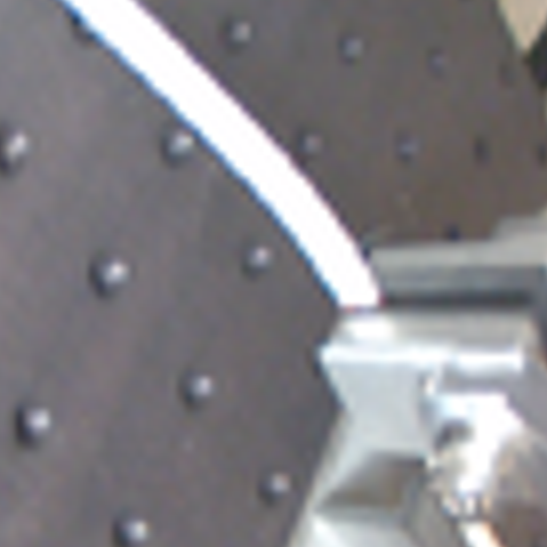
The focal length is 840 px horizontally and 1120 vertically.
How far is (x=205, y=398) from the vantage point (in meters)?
0.161

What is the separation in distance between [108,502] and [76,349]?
2.1cm

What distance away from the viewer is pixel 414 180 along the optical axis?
0.687 feet

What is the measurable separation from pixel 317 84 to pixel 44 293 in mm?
77

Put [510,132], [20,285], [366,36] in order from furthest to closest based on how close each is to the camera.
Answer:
[510,132] → [366,36] → [20,285]

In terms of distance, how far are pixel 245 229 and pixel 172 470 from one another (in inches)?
1.57

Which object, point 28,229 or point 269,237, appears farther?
point 269,237

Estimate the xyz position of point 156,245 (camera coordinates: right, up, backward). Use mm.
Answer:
(-22, 4, -156)

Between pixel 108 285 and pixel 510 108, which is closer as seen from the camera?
pixel 108 285

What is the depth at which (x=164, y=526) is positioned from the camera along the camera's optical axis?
15.3 centimetres

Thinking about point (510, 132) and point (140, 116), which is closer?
point (140, 116)

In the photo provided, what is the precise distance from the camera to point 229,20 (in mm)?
172

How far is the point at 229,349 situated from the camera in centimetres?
16.6

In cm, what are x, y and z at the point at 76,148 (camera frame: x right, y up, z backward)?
(-3.5, 1.7, -14.5)

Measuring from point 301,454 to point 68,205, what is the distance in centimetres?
6.6

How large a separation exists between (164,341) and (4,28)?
0.052 m

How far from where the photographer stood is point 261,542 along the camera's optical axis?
0.553ft

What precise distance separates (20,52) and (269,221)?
59 mm

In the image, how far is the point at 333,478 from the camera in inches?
7.03

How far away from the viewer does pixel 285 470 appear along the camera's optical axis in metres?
0.174

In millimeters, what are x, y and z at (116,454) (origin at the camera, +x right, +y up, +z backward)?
(-28, -24, -147)

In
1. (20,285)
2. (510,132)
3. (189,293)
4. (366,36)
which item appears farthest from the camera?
(510,132)

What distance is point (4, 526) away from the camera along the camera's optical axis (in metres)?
0.131
